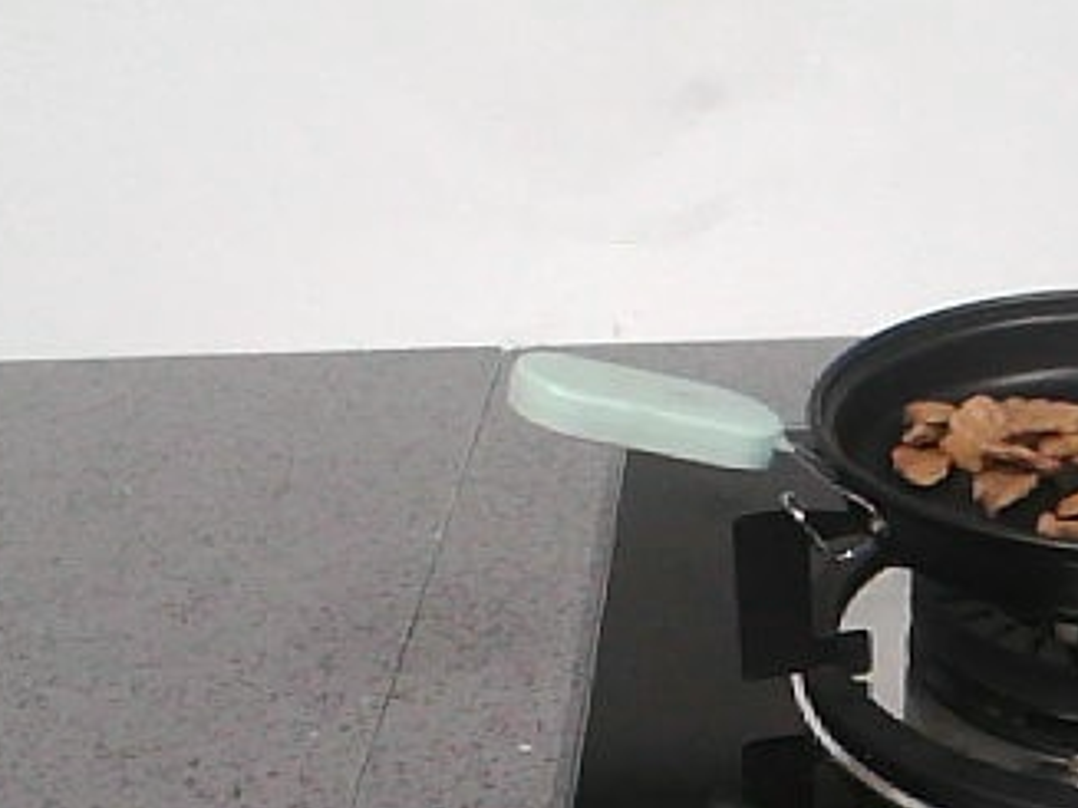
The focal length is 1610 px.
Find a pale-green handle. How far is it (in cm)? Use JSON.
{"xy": [598, 400], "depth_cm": 35.8}
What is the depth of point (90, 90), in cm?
64.8
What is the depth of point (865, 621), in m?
0.461
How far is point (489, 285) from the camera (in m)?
0.689
